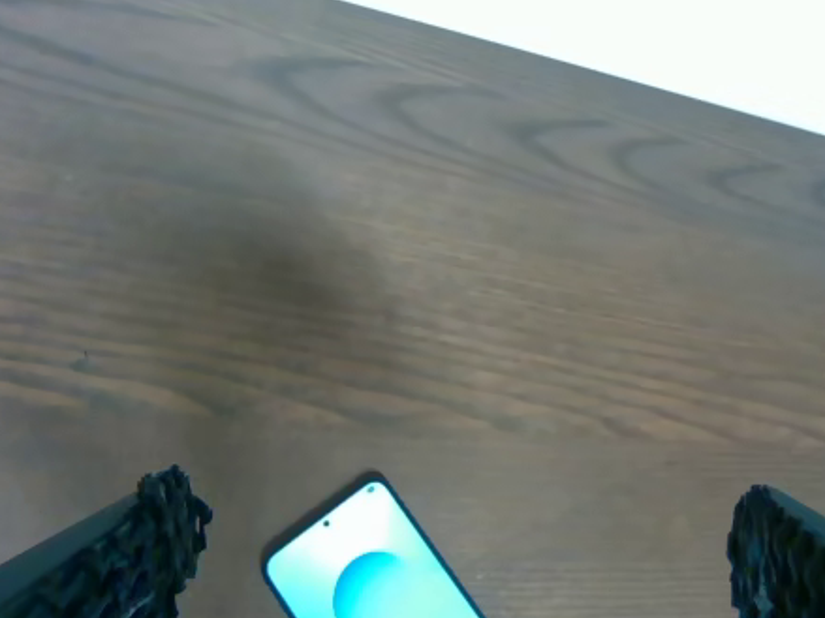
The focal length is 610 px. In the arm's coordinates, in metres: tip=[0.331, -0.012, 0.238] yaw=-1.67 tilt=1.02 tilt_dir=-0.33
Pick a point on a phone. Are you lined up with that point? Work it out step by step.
Phone: at (367, 587)
Going straight down, the gripper lands at: (288, 606)
Error right in the picture ≈ 0.037 m
Error up in the picture ≈ 0.011 m
Picture right, in the arm's axes = (cos(yaw), sin(yaw)) = (cos(-1.67), sin(-1.67)) = (-0.099, -0.995)
Picture up, in the arm's axes = (-sin(yaw), cos(yaw)) = (0.995, -0.099)
Move = error right × picture right + error up × picture up = 0.037 × (-0.099, -0.995) + 0.011 × (0.995, -0.099) = (0.007, -0.038) m
Target = tip + move = (0.331, -0.012) + (0.007, -0.038) = (0.338, -0.050) m
Distance to move = √(0.007² + (-0.038)²) = 0.039 m
Lined up (within 0.02 m)? 0.039 ≥ 0.02, so no
